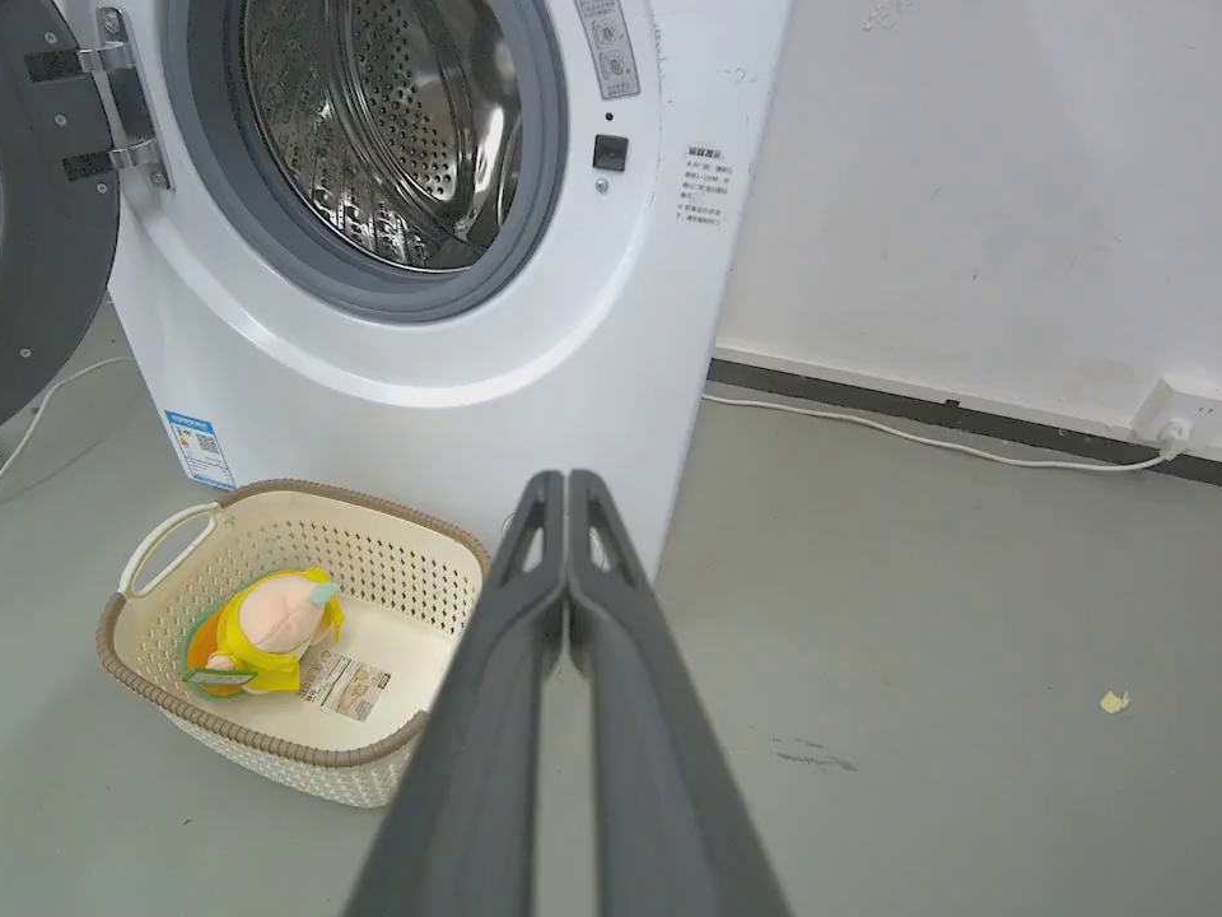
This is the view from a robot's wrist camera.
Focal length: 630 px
> Is the yellow toy's width under 0.07 meters? (Y/N)
N
